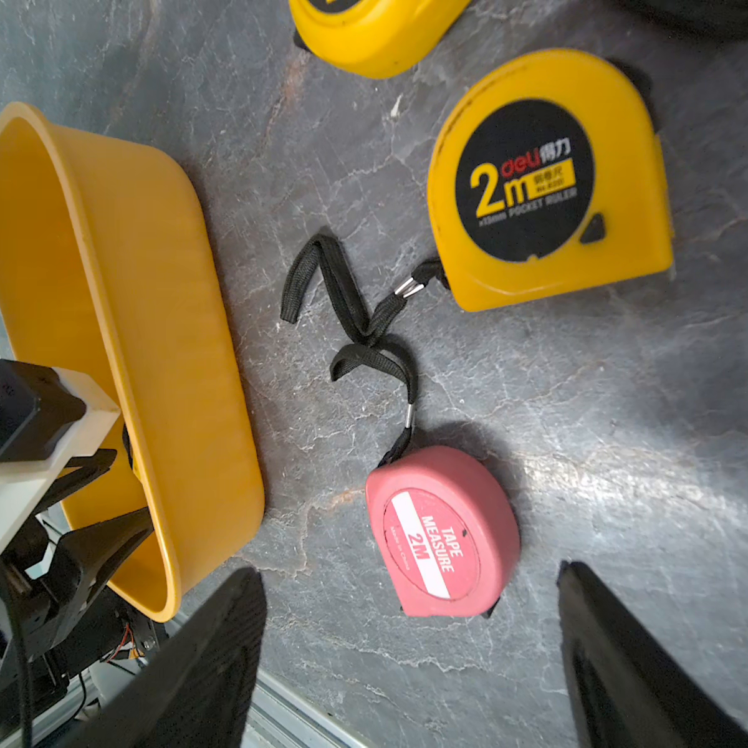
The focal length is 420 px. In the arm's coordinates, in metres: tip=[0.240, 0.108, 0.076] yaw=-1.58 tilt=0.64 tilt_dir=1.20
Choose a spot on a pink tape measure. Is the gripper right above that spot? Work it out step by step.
Pink tape measure: pixel (442, 518)
Going straight down, the gripper lands at: (522, 468)
Offset right in the image ≈ -0.021 m
Offset up in the image ≈ -0.017 m
Image right, in the arm's axes = (cos(yaw), sin(yaw)) = (cos(-1.58), sin(-1.58)) = (-0.009, -1.000)
Image up, in the arm's axes = (-sin(yaw), cos(yaw)) = (1.000, -0.009)
Move = offset right × image right + offset up × image up = -0.021 × (-0.009, -1.000) + (-0.017) × (1.000, -0.009) = (-0.017, 0.021) m
Goal = tip + move = (0.240, 0.108) + (-0.017, 0.021) = (0.223, 0.129) m
Distance to move = √((-0.017)² + 0.021²) = 0.027 m
Lined up (within 0.02 m)? 0.027 ≥ 0.02, so no
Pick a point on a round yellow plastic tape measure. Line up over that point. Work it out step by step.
Round yellow plastic tape measure: pixel (546, 175)
Going straight down, the gripper lands at: (522, 468)
Offset right in the image ≈ 0.010 m
Offset up in the image ≈ 0.088 m
Image right, in the arm's axes = (cos(yaw), sin(yaw)) = (cos(-1.58), sin(-1.58)) = (-0.009, -1.000)
Image up, in the arm's axes = (-sin(yaw), cos(yaw)) = (1.000, -0.009)
Move = offset right × image right + offset up × image up = 0.010 × (-0.009, -1.000) + 0.088 × (1.000, -0.009) = (0.088, -0.011) m
Goal = tip + move = (0.240, 0.108) + (0.088, -0.011) = (0.328, 0.097) m
Distance to move = √(0.088² + (-0.011)²) = 0.089 m
Lined up already (within 0.02 m)? 0.089 ≥ 0.02, so no
